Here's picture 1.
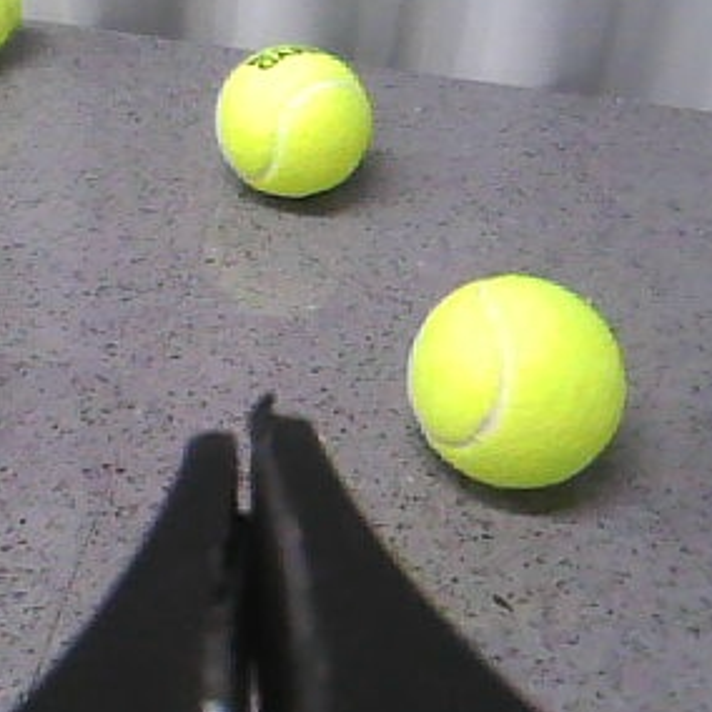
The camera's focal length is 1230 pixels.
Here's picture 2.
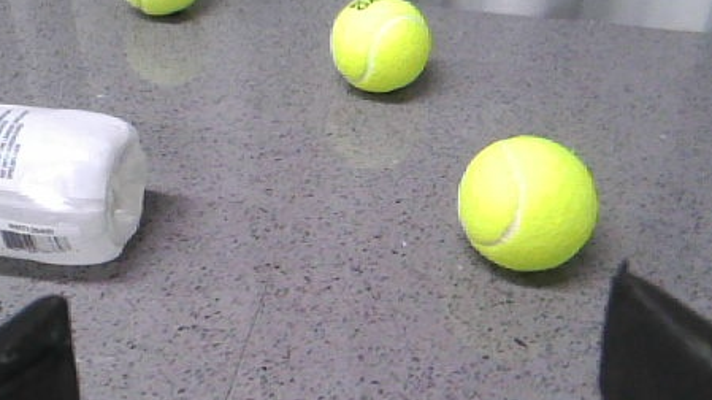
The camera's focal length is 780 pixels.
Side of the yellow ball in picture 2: right.
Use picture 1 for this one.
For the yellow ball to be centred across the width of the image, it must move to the left.
